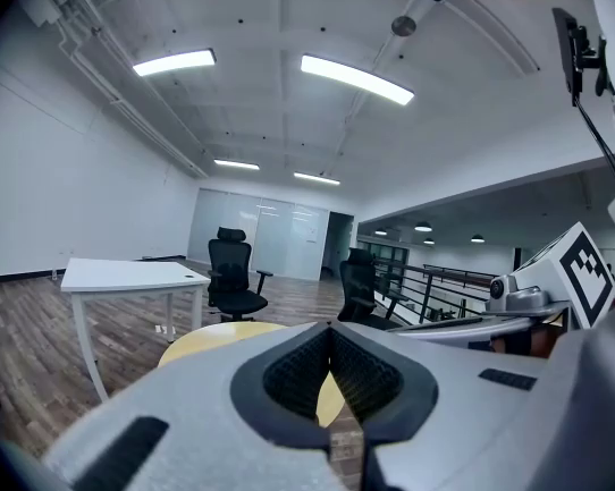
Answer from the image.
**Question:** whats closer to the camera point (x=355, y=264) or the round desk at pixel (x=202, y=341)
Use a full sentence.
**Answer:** Of the round desk at pixel (x=202, y=341) and point (x=355, y=264), the one nearer the lens is the round desk at pixel (x=202, y=341).

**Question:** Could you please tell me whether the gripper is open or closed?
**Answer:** The gripper's fingers appear to be closed, with their tips meeting.

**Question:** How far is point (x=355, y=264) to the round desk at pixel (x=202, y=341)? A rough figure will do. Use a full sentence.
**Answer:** The actual distance between point (x=355, y=264) and the round desk at pixel (x=202, y=341) is close to 1.5 metres.

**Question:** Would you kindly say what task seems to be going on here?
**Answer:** No clear task is under way, as the gripper is simply facing out across the room without visibly holding anything.

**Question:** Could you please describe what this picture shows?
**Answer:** A wide-angle view from a gripper shows an office-like room with a wood-look floor, a white table, a rounded yellow surface, two black office chairs, glass panels, a dark railing and bright ceiling lights, with a black-and-white marker on the right.

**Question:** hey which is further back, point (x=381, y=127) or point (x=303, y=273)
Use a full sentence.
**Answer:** Of point (x=381, y=127) and point (x=303, y=273), the one sitting further away is point (x=303, y=273).

